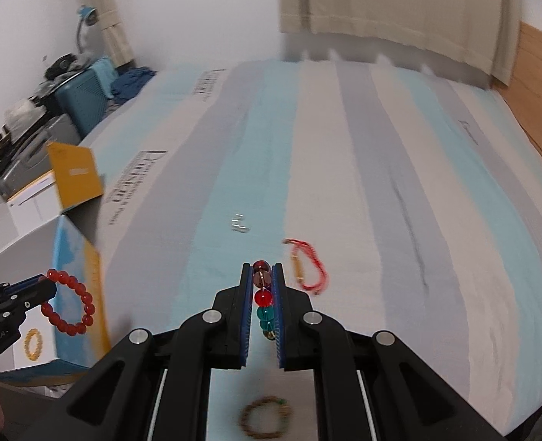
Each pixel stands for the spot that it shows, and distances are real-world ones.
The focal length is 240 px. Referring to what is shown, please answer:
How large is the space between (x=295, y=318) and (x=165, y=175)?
50.0 cm

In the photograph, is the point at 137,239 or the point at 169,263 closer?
the point at 169,263

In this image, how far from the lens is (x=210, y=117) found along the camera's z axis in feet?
2.18

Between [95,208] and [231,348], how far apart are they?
54.5cm

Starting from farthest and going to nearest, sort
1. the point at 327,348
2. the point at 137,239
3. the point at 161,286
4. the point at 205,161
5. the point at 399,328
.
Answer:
the point at 205,161 → the point at 137,239 → the point at 161,286 → the point at 399,328 → the point at 327,348

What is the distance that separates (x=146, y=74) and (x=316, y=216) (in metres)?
1.16

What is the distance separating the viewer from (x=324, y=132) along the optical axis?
1.829ft

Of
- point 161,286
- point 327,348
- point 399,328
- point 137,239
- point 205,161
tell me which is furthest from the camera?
point 205,161

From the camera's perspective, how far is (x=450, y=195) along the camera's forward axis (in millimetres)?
396

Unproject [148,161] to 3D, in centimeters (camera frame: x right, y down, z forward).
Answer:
(-31.5, -15.0, 53.7)

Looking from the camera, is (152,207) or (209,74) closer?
(152,207)

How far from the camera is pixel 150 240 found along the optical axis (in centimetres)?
37.3

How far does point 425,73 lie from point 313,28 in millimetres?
646

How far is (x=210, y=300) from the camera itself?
0.998ft

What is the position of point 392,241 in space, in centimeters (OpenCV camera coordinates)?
(19.5, 3.4, 34.3)

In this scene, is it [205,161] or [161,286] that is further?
[205,161]

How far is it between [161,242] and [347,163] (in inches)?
15.68

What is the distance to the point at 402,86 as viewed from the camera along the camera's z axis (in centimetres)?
72.4

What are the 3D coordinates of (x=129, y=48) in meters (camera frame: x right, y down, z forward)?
(-0.760, -0.921, 0.840)

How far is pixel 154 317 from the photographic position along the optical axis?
28.7 centimetres

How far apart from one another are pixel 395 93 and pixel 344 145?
44.7 cm

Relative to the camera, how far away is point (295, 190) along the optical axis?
0.43 meters

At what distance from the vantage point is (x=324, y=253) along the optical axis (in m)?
0.34
